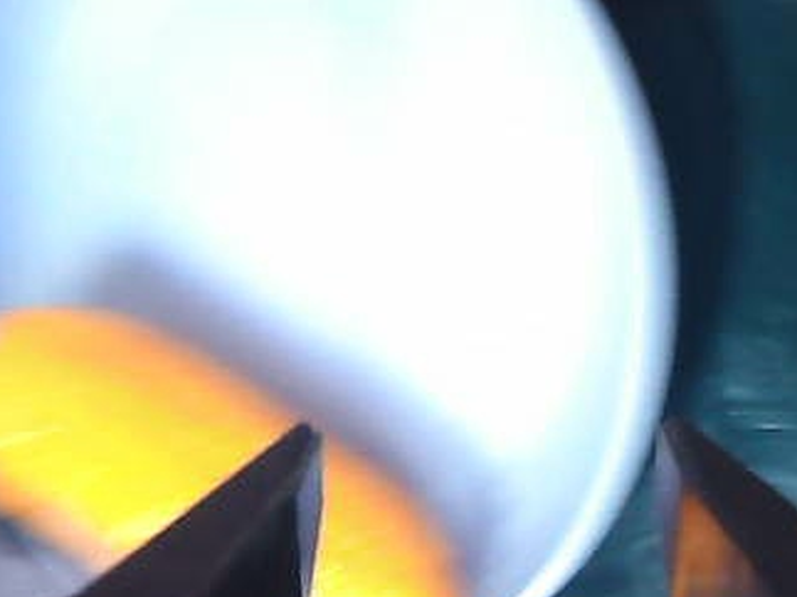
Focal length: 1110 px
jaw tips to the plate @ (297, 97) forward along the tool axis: 6 inches
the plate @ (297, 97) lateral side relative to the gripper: Left
